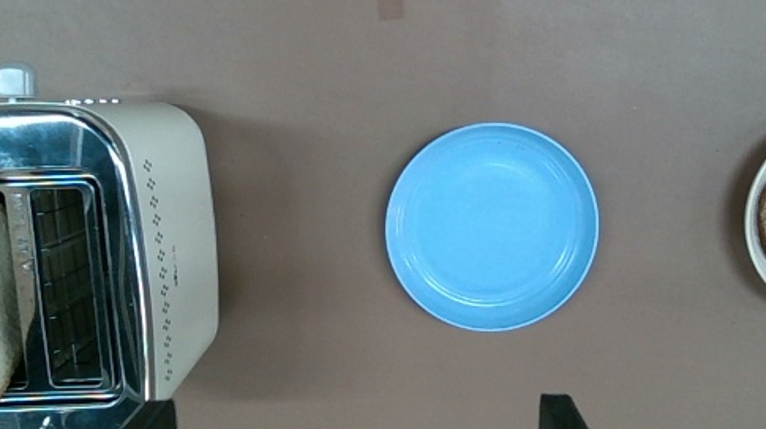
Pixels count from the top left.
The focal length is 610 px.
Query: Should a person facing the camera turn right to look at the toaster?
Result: Yes
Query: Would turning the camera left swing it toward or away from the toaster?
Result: Toward
